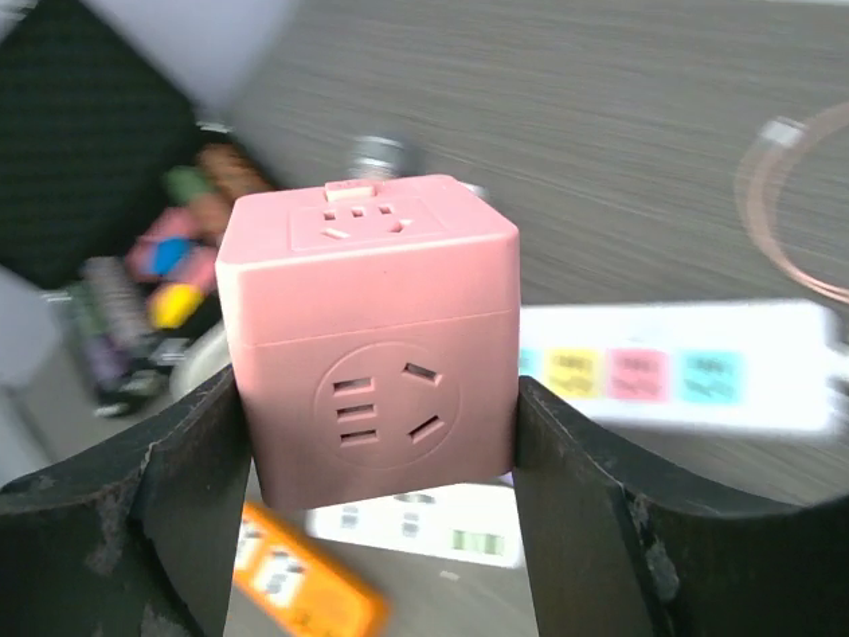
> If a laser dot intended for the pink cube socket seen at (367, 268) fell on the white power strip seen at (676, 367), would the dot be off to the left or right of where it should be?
right
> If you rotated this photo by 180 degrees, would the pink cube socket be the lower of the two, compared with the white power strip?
yes
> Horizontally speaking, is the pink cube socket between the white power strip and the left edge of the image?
yes
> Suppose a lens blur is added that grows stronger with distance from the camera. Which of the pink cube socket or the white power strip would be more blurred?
the white power strip
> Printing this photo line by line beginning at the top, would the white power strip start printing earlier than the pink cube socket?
no
